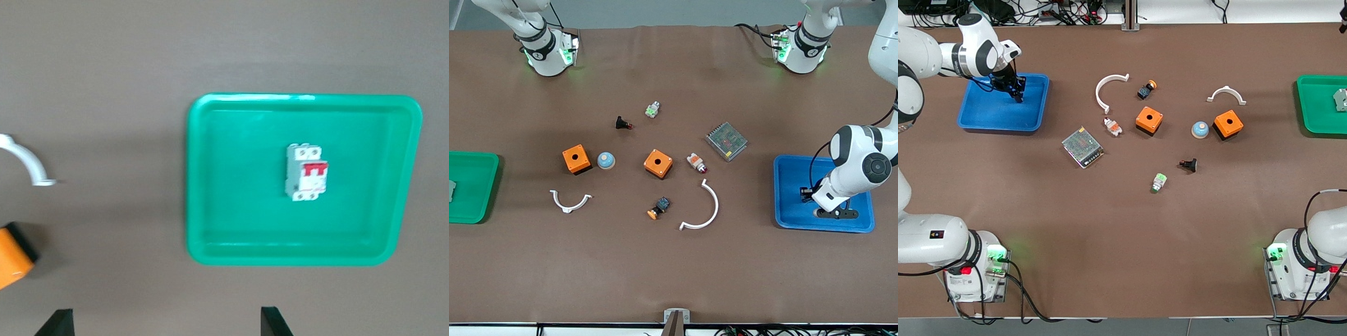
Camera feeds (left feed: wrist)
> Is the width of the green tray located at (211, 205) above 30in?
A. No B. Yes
A
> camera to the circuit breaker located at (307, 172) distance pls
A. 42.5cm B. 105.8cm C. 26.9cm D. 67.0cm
A
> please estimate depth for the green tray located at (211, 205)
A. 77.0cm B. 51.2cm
B
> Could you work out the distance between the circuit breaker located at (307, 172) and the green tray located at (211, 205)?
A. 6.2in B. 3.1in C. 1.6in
A
